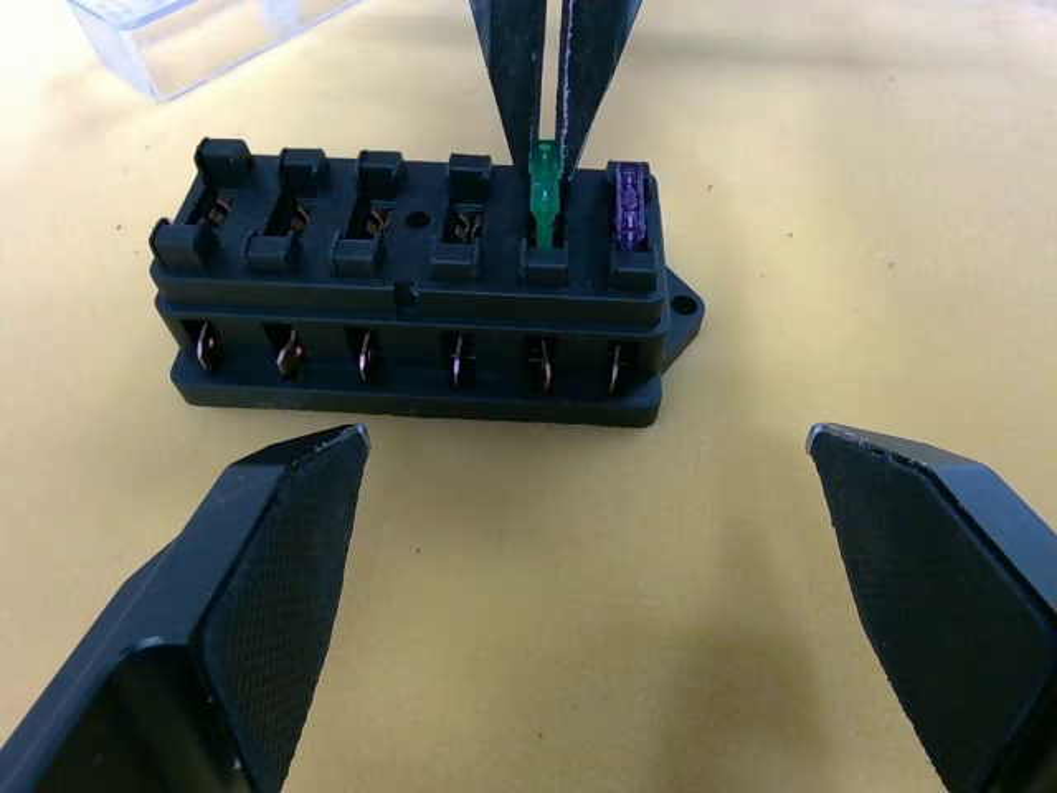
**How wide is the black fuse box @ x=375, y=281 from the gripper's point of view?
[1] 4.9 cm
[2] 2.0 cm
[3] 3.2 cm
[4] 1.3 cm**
1

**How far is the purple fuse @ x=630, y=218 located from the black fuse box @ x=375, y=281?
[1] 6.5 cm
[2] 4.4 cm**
2

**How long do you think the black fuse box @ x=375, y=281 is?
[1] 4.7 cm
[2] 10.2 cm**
2

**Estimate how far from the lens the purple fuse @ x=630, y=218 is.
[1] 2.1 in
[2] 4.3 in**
2

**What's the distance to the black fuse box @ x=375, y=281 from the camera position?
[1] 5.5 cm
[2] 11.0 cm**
2

